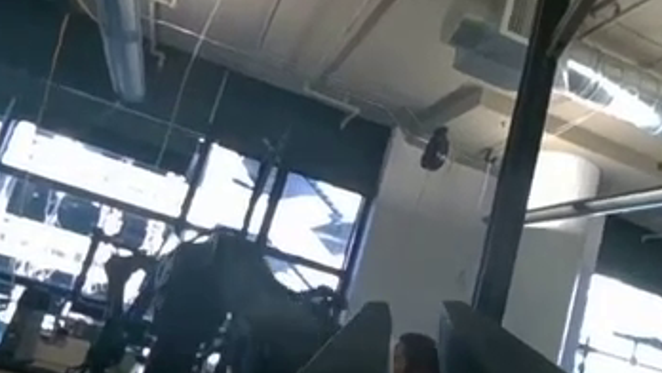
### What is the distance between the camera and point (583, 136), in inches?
approximately 162.6 inches

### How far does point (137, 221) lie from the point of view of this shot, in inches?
approximately 178.4 inches

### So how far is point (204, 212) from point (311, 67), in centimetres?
approximately 134.3 centimetres

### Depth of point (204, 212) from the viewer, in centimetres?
approximately 469.3 centimetres

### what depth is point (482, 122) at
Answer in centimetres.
approximately 449.1 centimetres

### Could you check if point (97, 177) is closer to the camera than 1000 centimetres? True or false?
true

